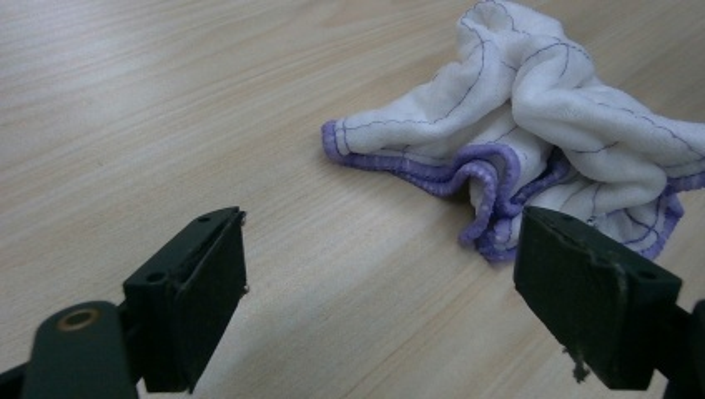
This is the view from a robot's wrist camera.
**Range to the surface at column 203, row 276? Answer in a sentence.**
Relative to the camera, the surface at column 203, row 276 sits at a depth of 2.7in.

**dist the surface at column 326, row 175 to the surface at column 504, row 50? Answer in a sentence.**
The distance from the surface at column 326, row 175 to the surface at column 504, row 50 is 3.5in.

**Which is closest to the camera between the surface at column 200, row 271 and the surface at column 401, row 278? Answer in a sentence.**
Depth-wise, of the surface at column 200, row 271 and the surface at column 401, row 278, the nearer is the surface at column 200, row 271.

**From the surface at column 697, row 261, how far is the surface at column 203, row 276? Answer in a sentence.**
distance from the surface at column 697, row 261 to the surface at column 203, row 276 is roughly 7.9in

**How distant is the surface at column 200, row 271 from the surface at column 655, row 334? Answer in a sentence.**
Going straight from the surface at column 655, row 334 to the surface at column 200, row 271 covers 3.2in.

